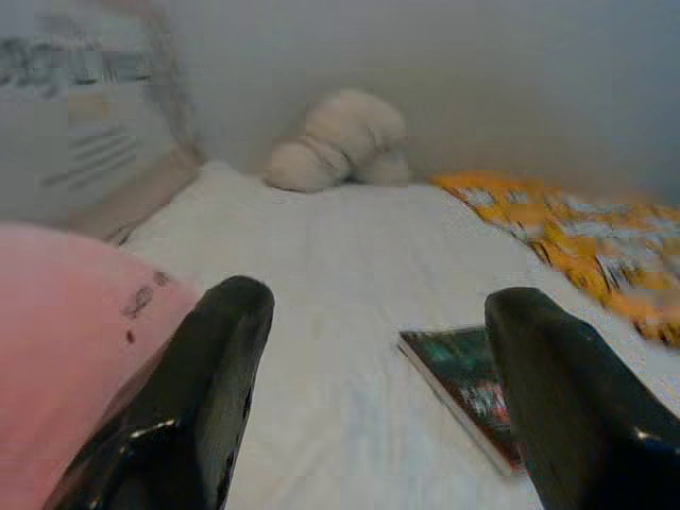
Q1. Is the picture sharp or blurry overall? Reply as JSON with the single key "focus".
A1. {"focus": "blurry"}

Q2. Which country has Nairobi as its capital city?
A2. Kenya

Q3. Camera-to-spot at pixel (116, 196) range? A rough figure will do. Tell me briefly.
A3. Roughly 0.81 meters.

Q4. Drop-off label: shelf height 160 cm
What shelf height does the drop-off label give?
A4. The drop-off label gives a shelf height of 160 cm.

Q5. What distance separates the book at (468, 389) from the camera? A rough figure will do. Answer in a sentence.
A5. I'd say 0.44 meters.

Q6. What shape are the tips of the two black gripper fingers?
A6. The tips of the black fingers are rounded.

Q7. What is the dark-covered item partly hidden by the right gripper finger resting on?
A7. It is resting on a white sheet-like surface.

